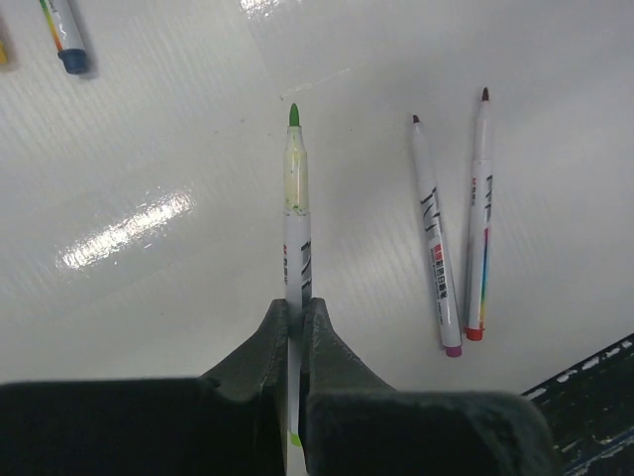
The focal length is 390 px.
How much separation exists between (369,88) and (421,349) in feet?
0.470

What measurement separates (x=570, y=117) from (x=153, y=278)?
235mm

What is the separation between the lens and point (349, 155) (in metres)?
0.193

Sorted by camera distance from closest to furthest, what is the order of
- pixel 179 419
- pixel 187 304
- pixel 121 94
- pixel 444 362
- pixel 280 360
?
pixel 179 419 → pixel 280 360 → pixel 121 94 → pixel 187 304 → pixel 444 362

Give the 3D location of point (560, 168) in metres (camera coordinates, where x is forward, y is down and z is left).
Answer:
(0.212, -0.041, -0.132)

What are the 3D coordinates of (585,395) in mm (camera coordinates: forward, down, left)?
(240, 97, -167)

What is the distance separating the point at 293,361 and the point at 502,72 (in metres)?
0.181

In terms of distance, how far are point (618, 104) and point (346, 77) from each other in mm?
155

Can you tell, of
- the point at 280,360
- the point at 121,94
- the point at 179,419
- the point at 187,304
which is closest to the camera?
the point at 179,419

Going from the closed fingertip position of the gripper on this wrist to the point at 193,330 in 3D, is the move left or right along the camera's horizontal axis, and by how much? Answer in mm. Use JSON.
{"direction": "left", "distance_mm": 58}

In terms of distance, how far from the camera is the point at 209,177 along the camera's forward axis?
0.607 feet

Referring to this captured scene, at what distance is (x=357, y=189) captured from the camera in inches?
7.75

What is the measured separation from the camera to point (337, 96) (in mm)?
188

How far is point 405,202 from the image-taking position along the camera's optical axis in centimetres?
20.2

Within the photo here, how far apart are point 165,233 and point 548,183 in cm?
20.5

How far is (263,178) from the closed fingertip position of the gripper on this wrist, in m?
0.072

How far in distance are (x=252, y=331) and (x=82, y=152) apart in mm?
117

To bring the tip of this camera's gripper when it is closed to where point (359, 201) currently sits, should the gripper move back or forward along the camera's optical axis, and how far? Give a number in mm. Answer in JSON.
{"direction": "forward", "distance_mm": 50}

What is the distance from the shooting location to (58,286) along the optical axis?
0.601 feet

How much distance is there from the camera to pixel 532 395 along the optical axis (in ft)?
0.767

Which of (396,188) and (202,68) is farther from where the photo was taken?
(396,188)

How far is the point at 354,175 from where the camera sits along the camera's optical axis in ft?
0.641

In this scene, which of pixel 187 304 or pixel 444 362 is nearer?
pixel 187 304

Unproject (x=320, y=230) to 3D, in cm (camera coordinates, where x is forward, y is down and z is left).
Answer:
(19.7, -0.6, 0.1)

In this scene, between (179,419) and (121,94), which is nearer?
(179,419)

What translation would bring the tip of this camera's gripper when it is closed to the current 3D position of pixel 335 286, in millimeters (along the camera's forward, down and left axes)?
(56, -1, -15)

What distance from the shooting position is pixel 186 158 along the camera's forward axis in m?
0.182
